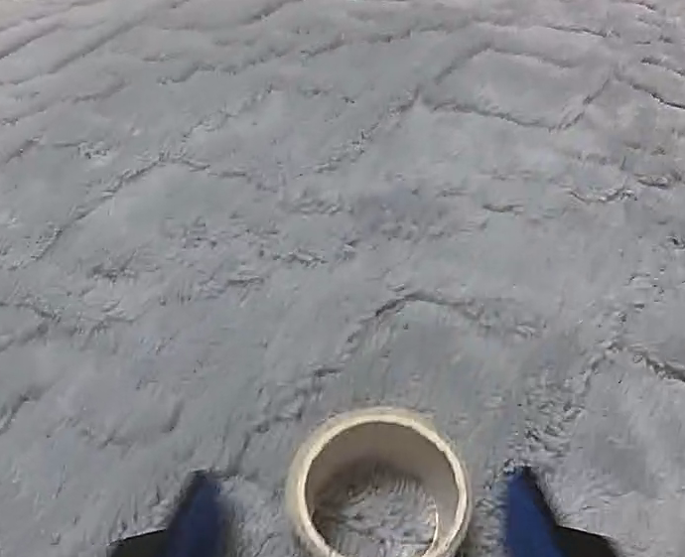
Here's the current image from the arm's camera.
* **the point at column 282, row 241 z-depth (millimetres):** 175
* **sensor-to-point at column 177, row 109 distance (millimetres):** 226
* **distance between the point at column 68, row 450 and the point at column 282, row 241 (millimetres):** 83
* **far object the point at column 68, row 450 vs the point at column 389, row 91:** point at column 389, row 91
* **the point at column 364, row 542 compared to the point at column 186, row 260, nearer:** point at column 364, row 542
